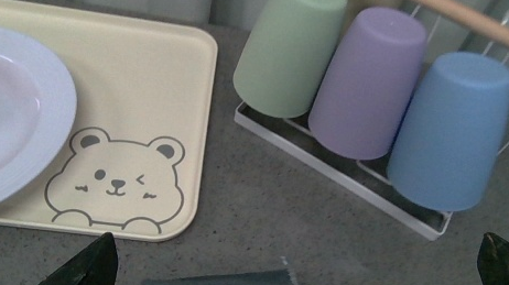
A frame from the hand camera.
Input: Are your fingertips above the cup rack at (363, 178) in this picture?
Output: no
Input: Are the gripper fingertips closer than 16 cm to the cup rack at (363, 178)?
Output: no
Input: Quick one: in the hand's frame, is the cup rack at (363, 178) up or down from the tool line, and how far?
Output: down 16.8 cm
